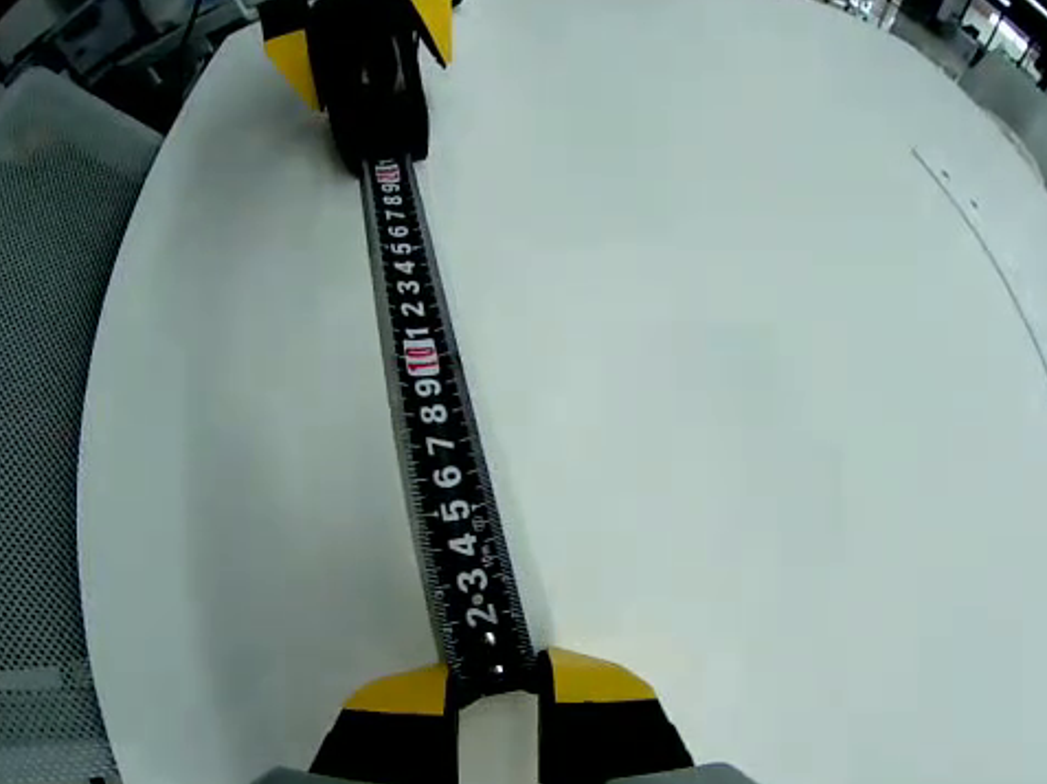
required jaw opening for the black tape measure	2.4 cm.
